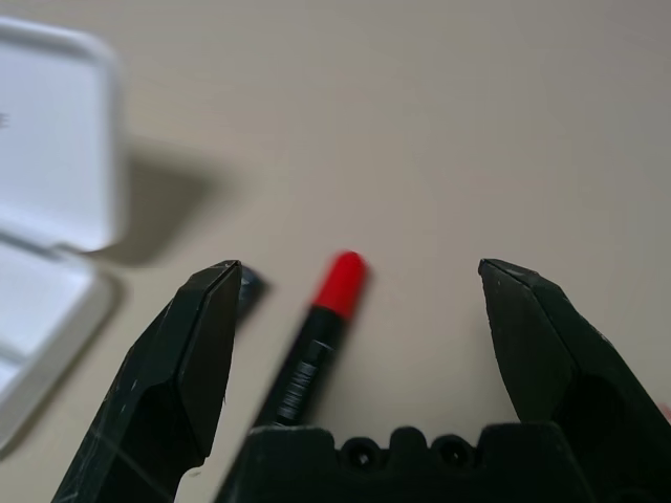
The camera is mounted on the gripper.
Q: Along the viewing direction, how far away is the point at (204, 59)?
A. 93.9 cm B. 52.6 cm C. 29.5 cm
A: C
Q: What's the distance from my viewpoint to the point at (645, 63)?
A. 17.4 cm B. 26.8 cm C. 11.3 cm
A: B
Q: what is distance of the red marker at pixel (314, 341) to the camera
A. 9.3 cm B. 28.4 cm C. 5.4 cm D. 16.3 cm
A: D
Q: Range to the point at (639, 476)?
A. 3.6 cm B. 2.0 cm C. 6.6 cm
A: C
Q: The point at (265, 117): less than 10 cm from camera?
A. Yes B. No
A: B
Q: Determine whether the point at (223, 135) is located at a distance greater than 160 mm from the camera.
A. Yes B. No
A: A
